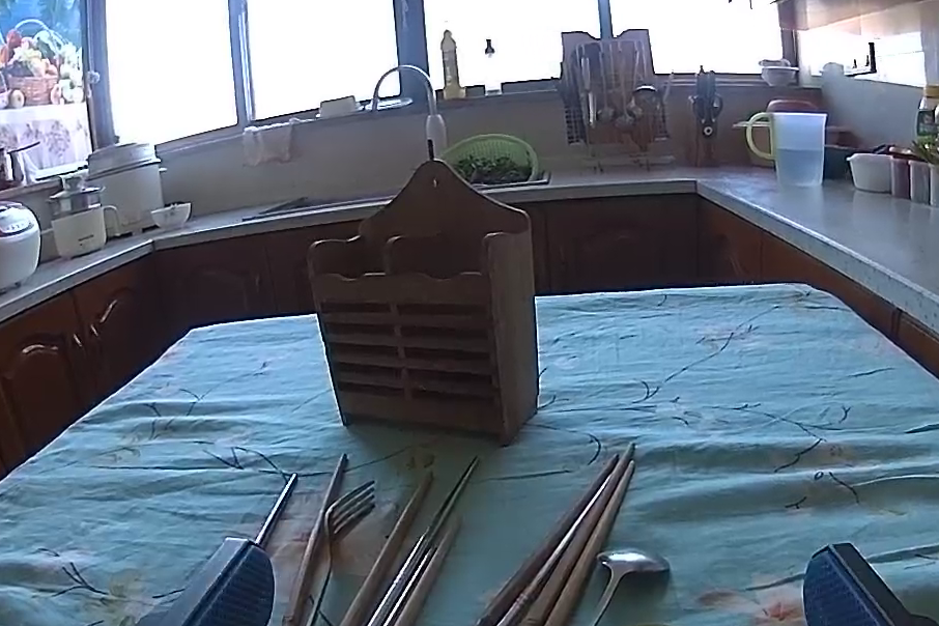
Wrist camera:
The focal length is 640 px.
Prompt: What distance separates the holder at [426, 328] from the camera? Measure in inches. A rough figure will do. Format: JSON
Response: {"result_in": 16}

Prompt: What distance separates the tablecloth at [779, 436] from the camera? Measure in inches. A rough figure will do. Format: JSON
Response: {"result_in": 15}

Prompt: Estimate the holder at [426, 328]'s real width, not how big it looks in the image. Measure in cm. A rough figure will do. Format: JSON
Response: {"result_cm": 15}

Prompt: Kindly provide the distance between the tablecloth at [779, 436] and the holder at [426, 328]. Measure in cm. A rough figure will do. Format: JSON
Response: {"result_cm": 23}

